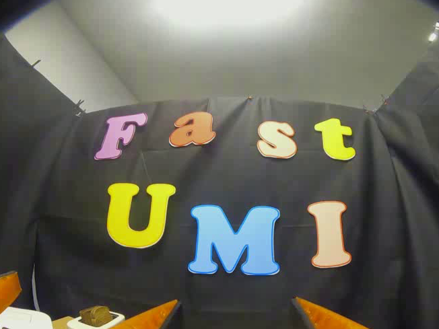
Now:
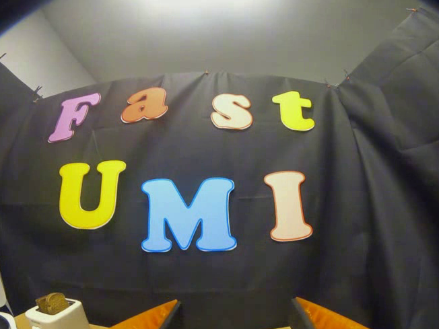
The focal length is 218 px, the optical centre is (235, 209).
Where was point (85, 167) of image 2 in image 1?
[135, 188]
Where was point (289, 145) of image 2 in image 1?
[331, 174]
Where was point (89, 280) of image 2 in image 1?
[133, 295]
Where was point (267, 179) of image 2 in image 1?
[311, 208]
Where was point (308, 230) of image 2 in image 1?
[347, 258]
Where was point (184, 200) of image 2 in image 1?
[232, 226]
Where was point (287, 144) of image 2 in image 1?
[329, 174]
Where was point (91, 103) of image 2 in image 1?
[137, 123]
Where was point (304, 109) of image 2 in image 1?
[344, 137]
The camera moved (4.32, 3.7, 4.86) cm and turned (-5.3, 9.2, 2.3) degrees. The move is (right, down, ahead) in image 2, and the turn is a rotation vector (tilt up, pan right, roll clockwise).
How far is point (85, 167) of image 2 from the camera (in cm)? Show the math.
Match in image 1: (135, 188)
Lens distortion: too large to triangulate
Estimated depth ≈ 71.4 cm
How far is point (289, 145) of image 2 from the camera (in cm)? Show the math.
Match in image 1: (331, 174)
Lens distortion: too large to triangulate
Estimated depth ≈ 90.0 cm
